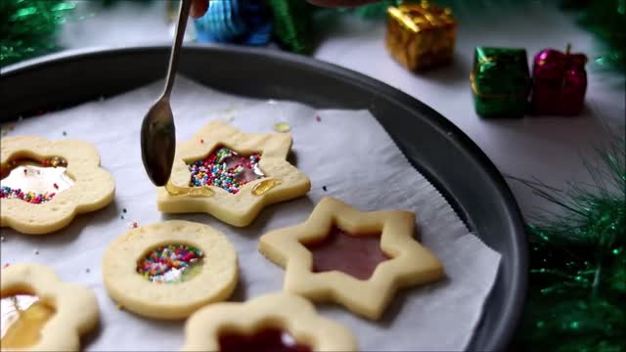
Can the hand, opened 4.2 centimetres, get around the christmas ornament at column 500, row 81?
Yep
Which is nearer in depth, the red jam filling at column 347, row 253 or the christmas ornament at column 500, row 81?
The red jam filling
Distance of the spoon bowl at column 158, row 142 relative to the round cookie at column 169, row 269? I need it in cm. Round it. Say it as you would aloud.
Six centimetres
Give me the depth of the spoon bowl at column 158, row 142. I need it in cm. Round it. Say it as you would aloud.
Fifty-one centimetres
